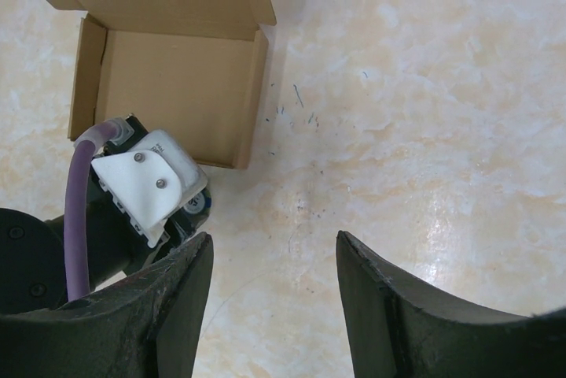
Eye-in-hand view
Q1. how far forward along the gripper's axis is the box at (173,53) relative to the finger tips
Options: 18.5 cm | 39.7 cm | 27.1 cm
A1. 27.1 cm

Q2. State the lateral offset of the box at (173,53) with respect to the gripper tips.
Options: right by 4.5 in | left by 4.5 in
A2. left by 4.5 in

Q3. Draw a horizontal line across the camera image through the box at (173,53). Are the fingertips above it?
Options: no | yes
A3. no

